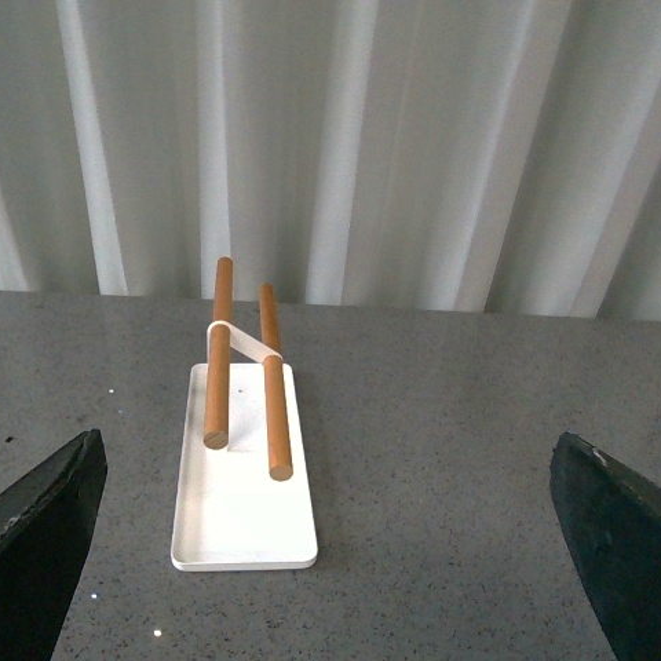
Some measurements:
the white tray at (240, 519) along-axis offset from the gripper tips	21.8 centimeters
